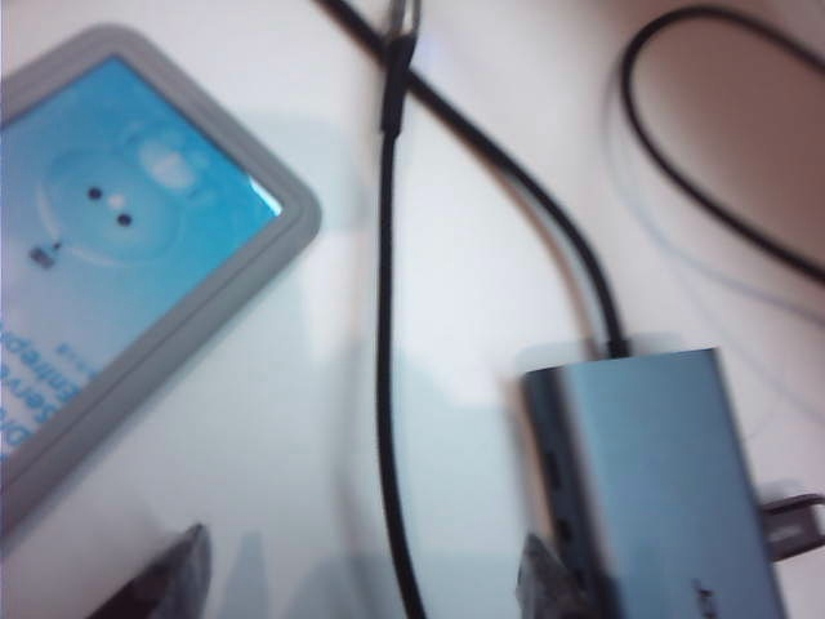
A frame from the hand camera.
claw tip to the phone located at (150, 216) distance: 8.1 centimeters.
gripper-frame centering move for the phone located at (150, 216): Left by 5.0 centimeters, up by 3.2 centimeters.
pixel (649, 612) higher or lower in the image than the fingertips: Lower.
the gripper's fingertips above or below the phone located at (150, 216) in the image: Below.
